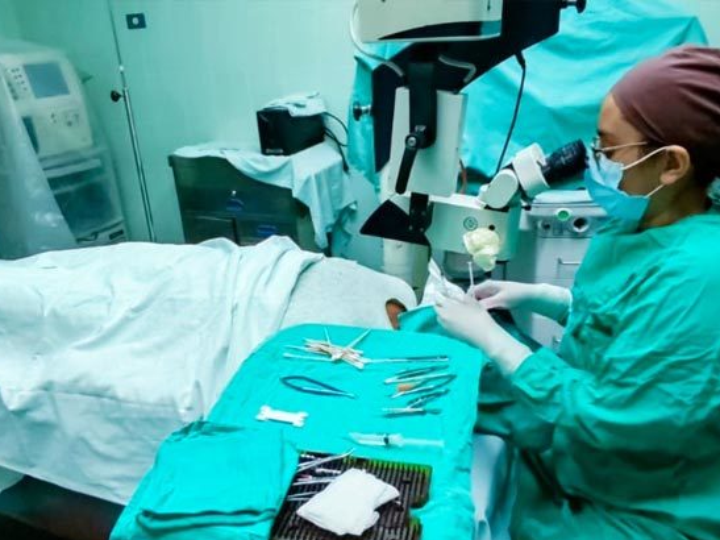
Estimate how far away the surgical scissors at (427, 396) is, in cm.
87.7
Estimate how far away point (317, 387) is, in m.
0.924
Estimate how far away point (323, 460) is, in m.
0.760
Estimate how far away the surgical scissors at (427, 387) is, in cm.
91.1
